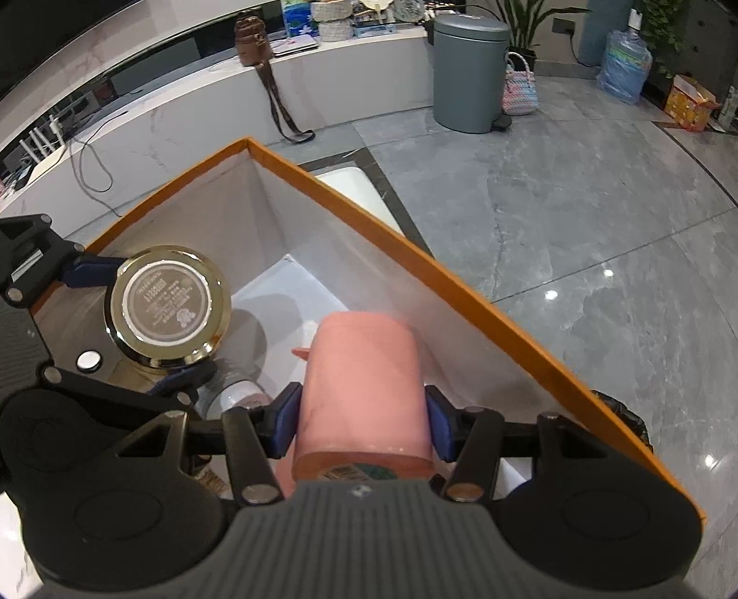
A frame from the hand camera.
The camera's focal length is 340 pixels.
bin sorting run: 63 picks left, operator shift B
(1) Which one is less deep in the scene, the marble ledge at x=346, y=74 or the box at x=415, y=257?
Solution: box
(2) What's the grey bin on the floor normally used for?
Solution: It's used for holding trash.
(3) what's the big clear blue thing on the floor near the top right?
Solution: large plastic water jug
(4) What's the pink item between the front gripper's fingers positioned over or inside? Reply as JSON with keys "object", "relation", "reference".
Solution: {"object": "pink item", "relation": "in", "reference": "open box with orange edges"}
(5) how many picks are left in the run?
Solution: There are 63 picks left.
